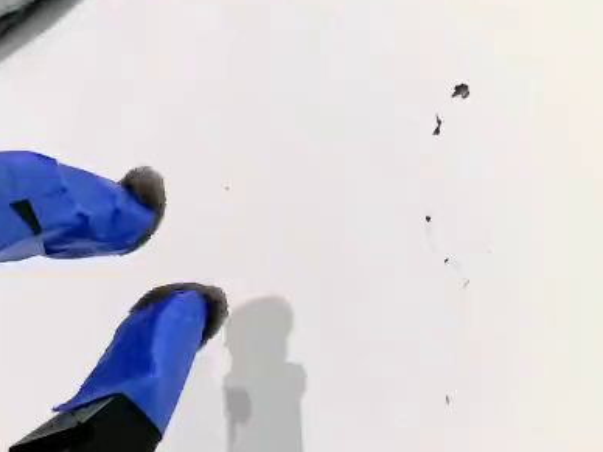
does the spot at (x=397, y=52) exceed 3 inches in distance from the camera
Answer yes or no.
Yes.
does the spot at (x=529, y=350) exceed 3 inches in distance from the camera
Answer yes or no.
Yes.
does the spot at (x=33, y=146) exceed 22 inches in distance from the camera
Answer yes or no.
No.
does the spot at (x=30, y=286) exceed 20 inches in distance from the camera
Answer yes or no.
No.
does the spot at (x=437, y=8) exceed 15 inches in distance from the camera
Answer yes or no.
No.
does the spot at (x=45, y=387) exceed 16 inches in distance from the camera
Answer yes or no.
No.
